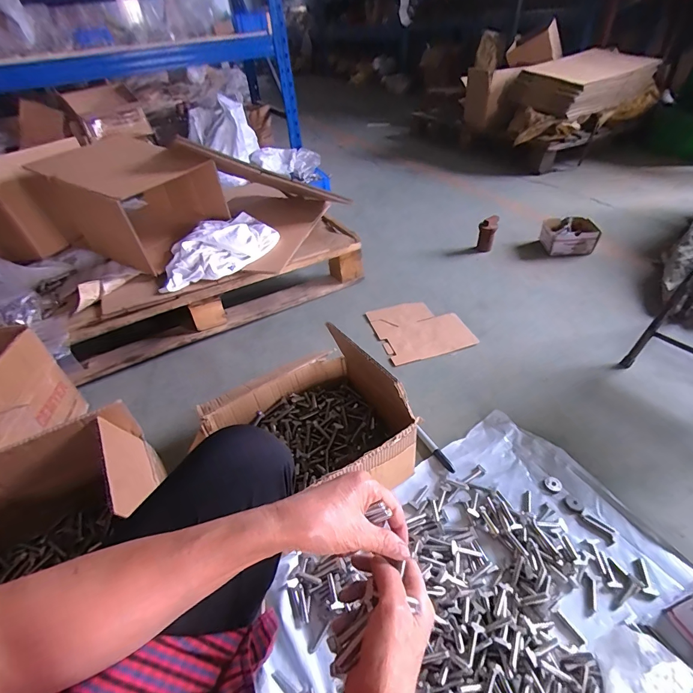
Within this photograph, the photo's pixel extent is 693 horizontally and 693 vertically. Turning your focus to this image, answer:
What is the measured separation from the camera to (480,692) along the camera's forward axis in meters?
0.49

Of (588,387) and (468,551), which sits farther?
(588,387)

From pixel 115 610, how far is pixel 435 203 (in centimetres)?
180.5

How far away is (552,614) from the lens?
566 mm

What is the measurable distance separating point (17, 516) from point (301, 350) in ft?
2.25

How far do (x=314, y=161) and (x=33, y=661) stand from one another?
245.6 centimetres

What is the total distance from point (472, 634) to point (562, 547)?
8.63 inches

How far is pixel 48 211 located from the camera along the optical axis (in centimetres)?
103.1

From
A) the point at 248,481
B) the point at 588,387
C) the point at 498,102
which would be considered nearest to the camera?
the point at 248,481

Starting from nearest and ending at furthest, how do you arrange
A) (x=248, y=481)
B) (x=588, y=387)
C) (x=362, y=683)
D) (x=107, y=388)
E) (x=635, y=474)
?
(x=362, y=683), (x=248, y=481), (x=635, y=474), (x=588, y=387), (x=107, y=388)

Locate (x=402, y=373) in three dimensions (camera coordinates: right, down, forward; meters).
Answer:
(0.150, 0.073, 0.984)

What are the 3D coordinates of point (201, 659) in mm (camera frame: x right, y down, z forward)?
(-122, 264, 311)

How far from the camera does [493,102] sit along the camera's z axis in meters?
2.26

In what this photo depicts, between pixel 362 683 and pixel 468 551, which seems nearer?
pixel 362 683

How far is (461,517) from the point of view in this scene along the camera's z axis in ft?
2.27

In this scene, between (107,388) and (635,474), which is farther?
(107,388)

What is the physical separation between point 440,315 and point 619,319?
1.682 ft

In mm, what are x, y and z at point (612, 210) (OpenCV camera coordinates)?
(1198, -612, 1662)

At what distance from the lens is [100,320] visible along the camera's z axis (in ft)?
3.11

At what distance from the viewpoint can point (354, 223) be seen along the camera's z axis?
5.733 feet

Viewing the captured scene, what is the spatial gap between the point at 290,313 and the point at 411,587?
3.307ft

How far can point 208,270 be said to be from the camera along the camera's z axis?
104.3cm

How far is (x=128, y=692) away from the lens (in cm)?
27.6
